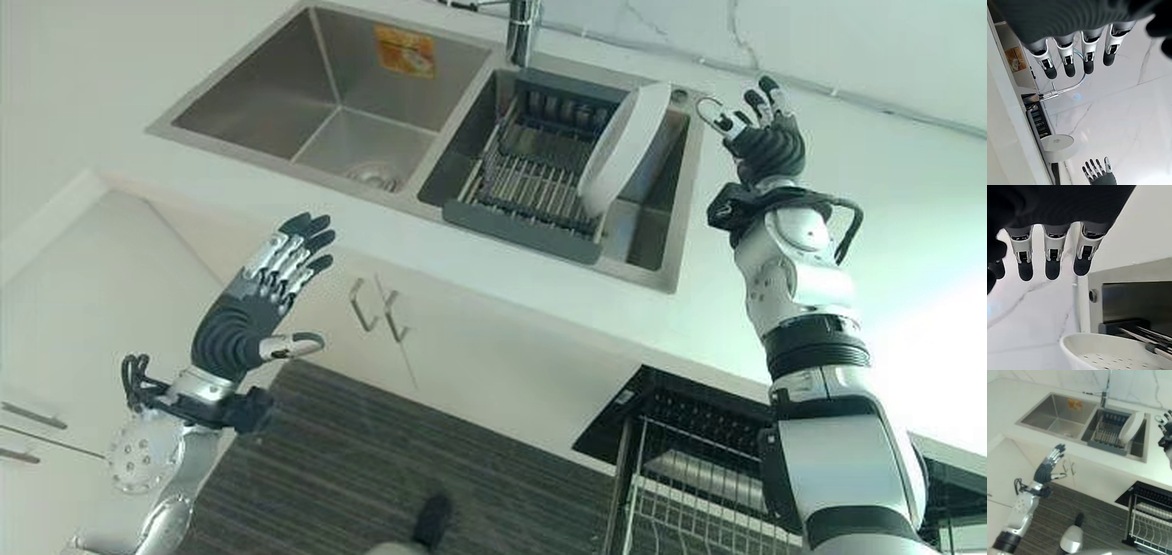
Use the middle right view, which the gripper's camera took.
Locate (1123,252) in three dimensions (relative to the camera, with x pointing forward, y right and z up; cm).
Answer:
(36.4, 7.1, 4.1)

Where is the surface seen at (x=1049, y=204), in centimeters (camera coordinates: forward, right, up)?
(8.0, -1.2, 2.9)

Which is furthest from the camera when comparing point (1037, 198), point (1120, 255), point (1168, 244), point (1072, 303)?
point (1072, 303)

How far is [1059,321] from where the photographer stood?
1.701 feet

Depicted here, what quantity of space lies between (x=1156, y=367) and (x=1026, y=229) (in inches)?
8.85

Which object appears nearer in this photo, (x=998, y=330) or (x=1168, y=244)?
(x=1168, y=244)

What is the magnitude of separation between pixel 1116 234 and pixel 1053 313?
25.1 centimetres

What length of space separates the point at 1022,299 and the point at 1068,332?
6.24 inches

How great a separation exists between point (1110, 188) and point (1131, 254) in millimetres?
269

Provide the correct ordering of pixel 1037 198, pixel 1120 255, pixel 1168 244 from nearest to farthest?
pixel 1037 198, pixel 1168 244, pixel 1120 255

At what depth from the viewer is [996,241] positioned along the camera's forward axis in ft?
0.200

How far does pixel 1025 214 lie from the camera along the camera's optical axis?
82 millimetres

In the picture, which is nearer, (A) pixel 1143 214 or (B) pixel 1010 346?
(A) pixel 1143 214

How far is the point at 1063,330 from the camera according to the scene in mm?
523

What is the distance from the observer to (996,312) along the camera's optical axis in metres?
0.470

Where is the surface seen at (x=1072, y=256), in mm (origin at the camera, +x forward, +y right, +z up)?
(514, -19, 53)

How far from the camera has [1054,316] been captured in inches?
20.23

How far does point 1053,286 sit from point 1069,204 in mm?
431

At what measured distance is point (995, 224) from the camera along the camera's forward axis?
57 millimetres

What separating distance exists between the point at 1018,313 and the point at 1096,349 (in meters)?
0.295

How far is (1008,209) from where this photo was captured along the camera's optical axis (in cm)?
6.0

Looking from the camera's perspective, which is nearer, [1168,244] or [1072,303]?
[1168,244]

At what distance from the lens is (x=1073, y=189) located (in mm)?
75
